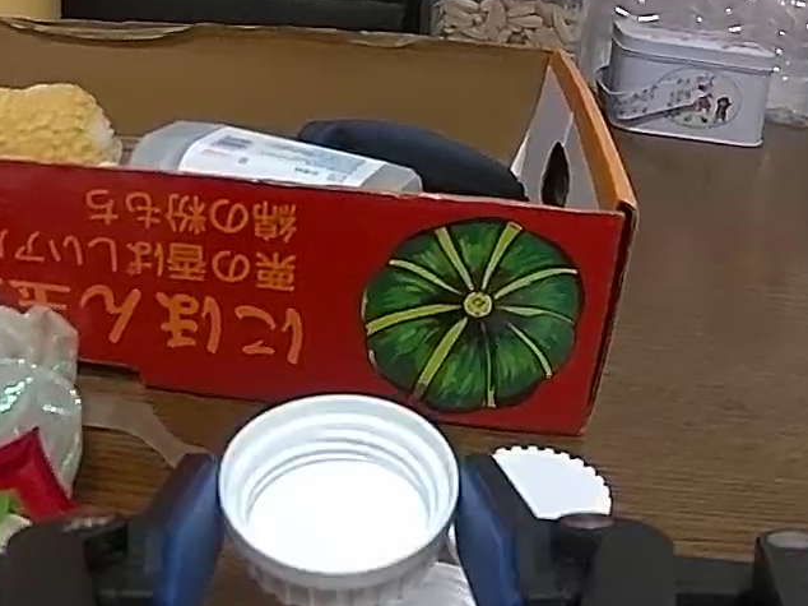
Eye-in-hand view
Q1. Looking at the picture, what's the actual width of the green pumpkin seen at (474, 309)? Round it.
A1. Best guess: 6 centimeters.

